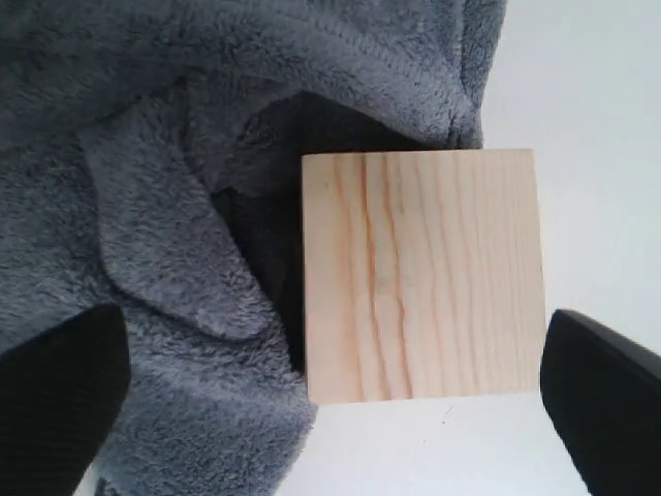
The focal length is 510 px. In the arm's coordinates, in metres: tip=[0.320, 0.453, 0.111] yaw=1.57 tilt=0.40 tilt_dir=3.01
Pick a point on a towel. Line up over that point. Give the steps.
Towel: pixel (161, 119)
Going straight down, the gripper lands at: (326, 343)
Offset right in the image ≈ -0.053 m
Offset up in the image ≈ 0.068 m
Image right, in the arm's axes = (cos(yaw), sin(yaw)) = (cos(1.57), sin(1.57)) = (0.001, 1.000)
Image up, in the arm's axes = (-sin(yaw), cos(yaw)) = (-1.000, 0.001)
Move = offset right * image right + offset up * image up = -0.053 * (0.001, 1.000) + 0.068 * (-1.000, 0.001) = (-0.068, -0.053) m
Target = tip + move = (0.320, 0.453) + (-0.068, -0.053) = (0.252, 0.400) m
Length of the move = sqrt((-0.068)^2 + (-0.053)^2) = 0.086 m
Lined up already (within 0.02 m)? 0.086 >= 0.02, so no
